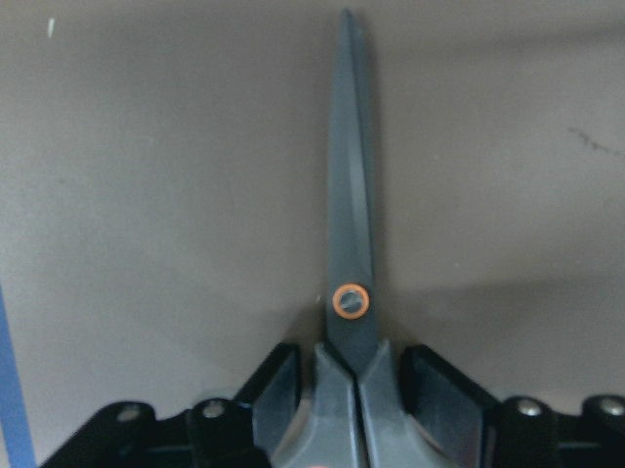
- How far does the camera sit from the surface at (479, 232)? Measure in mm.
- about 136 millimeters
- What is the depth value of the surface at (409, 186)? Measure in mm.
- about 135 millimeters
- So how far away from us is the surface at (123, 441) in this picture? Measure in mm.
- about 89 millimeters
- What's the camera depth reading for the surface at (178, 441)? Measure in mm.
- about 96 millimeters
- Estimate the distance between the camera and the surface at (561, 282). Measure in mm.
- about 137 millimeters
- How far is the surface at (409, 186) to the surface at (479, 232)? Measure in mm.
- about 25 millimeters
